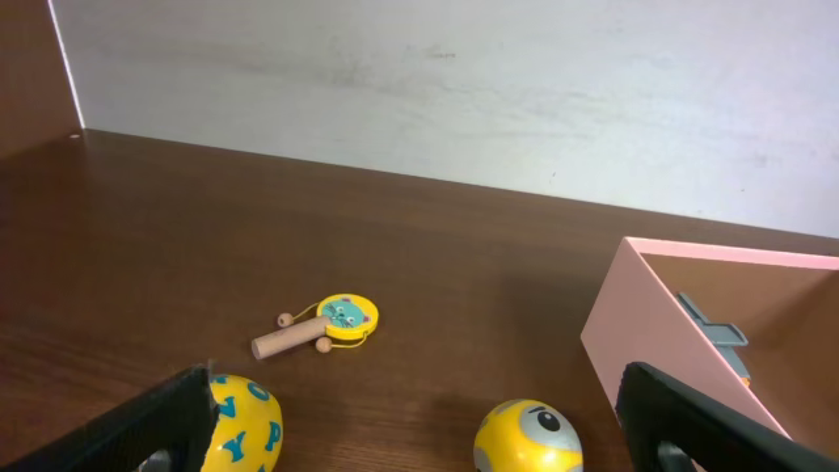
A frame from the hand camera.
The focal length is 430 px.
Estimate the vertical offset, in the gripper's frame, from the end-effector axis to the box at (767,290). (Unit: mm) It's 115 millimetres down.
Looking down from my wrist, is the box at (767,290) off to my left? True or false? false
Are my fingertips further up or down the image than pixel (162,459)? The fingertips are further up in the image.
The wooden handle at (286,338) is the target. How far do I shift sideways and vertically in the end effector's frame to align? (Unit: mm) Go 97 millimetres left and 129 millimetres down.
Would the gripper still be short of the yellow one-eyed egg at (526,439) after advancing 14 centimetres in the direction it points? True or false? false
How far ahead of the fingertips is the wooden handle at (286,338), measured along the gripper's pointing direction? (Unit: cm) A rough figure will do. Close to 17 centimetres.
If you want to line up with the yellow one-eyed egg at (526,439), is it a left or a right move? Right, no doubt.
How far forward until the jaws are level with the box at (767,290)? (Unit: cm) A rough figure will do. The box at (767,290): 21 centimetres.
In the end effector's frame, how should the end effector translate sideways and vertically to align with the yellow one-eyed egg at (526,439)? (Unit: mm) Move 54 millimetres right and 115 millimetres down.
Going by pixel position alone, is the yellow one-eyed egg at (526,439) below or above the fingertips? In the photo, the yellow one-eyed egg at (526,439) is below the fingertips.
